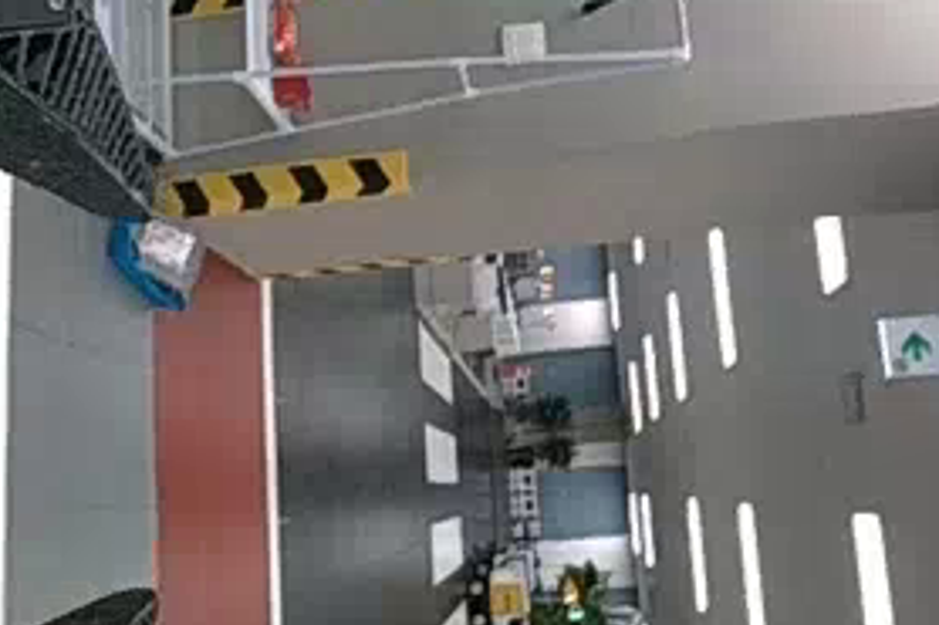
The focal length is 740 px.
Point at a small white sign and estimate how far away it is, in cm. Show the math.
Pixel: (917, 339)
Edges: (914, 314), (918, 375)
Span in the image = sqrt((918 - 914)**2 + (375 - 314)**2) = 61 px
True span ~ 22.8 cm
Depth = focal length * true span / span in the image = 740 * 22.8 / 61 = 276.6 cm
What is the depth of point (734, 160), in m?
2.15
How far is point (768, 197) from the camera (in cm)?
245.0
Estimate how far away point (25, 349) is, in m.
1.64
